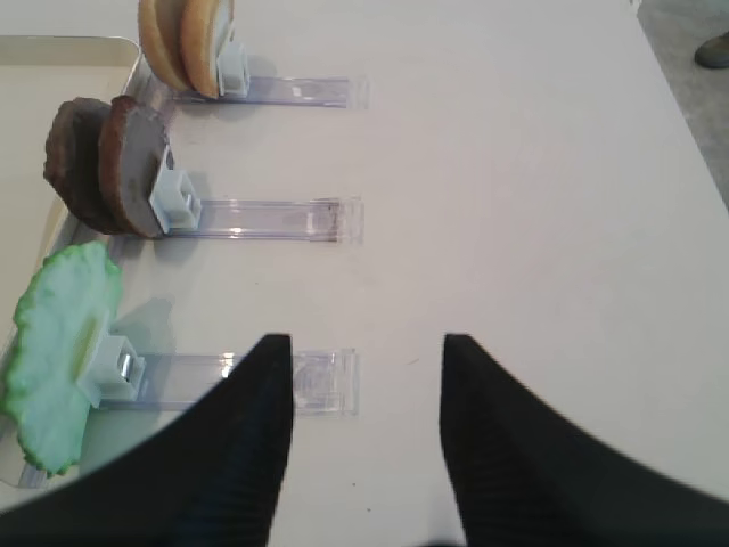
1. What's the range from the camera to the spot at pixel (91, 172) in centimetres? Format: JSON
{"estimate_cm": 30.5}
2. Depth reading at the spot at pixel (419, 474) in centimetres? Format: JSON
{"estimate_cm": 28.5}
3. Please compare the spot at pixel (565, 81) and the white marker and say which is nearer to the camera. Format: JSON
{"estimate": null}
